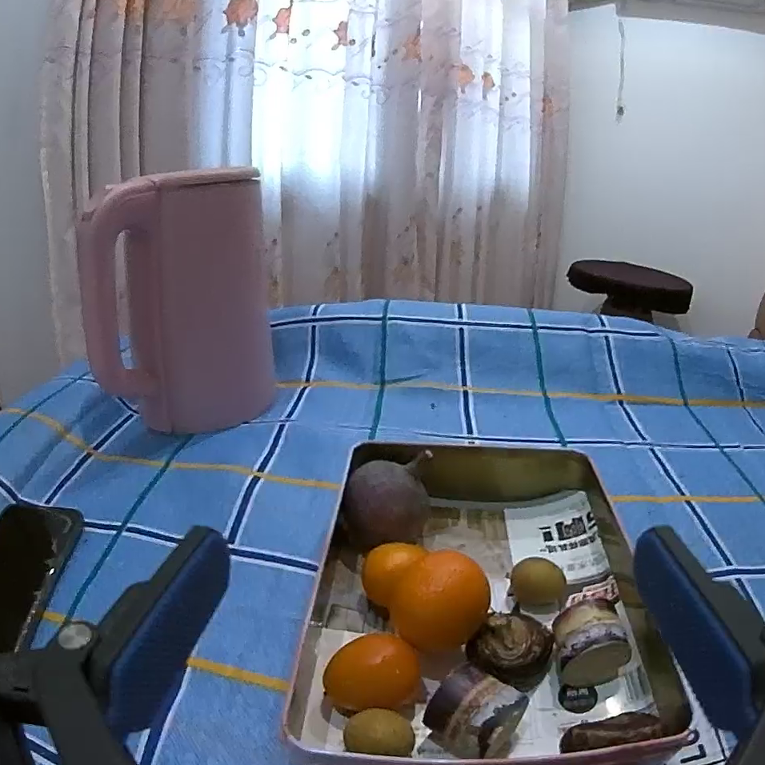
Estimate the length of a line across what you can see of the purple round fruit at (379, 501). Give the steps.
Actual span ≈ 4.8 cm
Edges: (342, 501), (430, 503)
Span in the image = √((430 − 342)² + (503 − 501)²) = 88 px
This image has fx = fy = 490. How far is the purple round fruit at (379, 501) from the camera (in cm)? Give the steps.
Depth = focal length × actual span / span in the image = 490 × 4.8 / 88 = 26.7 cm
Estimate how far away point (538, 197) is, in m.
2.22
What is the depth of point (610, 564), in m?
0.24
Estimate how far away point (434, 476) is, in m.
0.31
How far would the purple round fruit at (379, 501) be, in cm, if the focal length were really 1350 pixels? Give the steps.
Depth = focal length × actual span / span in the image = 1350 × 4.8 / 88 = 73.6 cm
